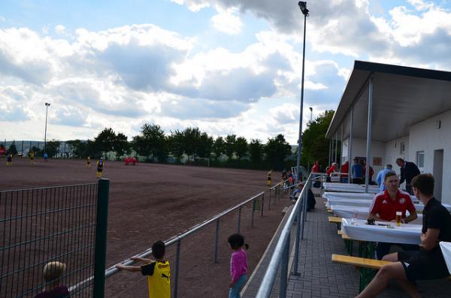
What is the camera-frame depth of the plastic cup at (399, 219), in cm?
520.9
